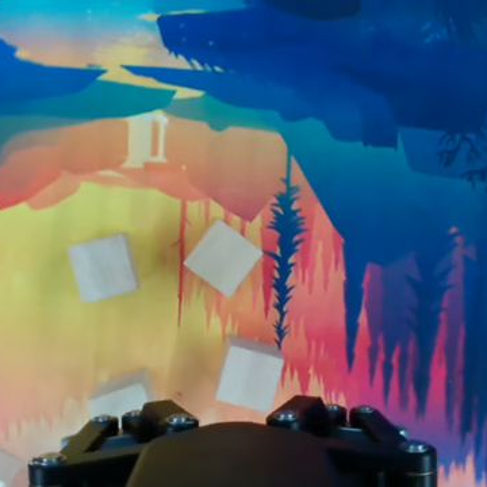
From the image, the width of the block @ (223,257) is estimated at 1.2 inches.
